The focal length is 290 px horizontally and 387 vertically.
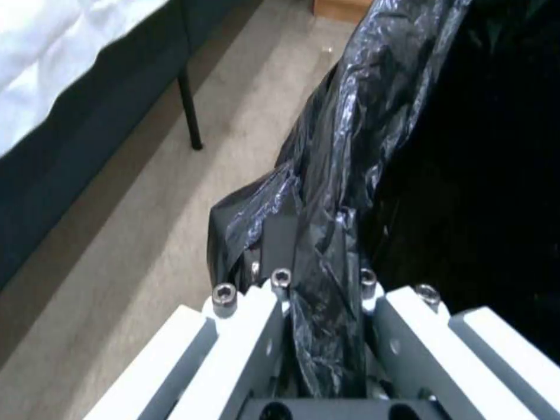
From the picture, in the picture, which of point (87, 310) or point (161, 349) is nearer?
point (161, 349)

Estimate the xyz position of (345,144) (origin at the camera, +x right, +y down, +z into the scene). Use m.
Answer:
(0.025, -0.018, 0.108)

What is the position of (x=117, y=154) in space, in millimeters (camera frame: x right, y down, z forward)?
(-417, -107, 741)

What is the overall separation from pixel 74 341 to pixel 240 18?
0.99m

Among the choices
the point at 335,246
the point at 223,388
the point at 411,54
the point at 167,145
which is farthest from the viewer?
the point at 167,145

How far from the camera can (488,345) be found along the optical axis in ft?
0.23

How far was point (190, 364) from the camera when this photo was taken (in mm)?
73

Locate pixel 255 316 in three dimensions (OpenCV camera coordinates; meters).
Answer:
(-0.007, 0.023, 0.082)

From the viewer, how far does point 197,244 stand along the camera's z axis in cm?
60.9

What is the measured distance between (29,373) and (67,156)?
0.30 m

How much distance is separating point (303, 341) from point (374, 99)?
74 millimetres

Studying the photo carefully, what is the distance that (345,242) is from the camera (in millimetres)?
97

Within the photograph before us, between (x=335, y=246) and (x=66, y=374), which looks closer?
(x=335, y=246)

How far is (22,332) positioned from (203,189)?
1.262ft

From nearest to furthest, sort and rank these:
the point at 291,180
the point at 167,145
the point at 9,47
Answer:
the point at 291,180, the point at 9,47, the point at 167,145

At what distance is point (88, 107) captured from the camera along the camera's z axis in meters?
0.40

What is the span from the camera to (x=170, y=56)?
54.9cm

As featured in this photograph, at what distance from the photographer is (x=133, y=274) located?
22.53 inches

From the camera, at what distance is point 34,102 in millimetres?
295

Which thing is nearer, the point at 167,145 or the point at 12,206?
the point at 12,206

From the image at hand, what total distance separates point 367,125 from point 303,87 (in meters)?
0.83

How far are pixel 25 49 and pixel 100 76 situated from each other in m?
0.14

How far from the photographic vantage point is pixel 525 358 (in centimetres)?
6.5
